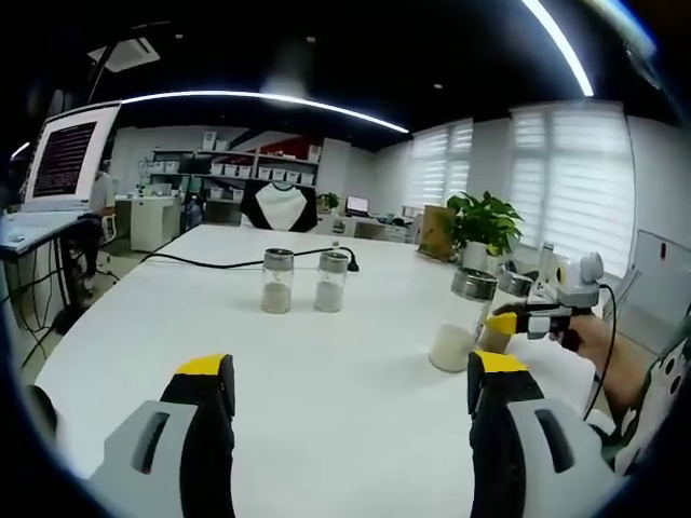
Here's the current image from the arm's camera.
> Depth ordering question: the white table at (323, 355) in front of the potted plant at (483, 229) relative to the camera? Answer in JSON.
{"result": true}
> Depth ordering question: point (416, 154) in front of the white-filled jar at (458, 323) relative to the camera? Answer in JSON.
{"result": false}
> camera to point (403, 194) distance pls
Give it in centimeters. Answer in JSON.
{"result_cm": 413.7}
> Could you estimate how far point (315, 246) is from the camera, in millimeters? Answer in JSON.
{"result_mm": 872}
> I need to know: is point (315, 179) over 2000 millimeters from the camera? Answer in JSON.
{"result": true}
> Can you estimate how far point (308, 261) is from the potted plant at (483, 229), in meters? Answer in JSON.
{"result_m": 0.722}
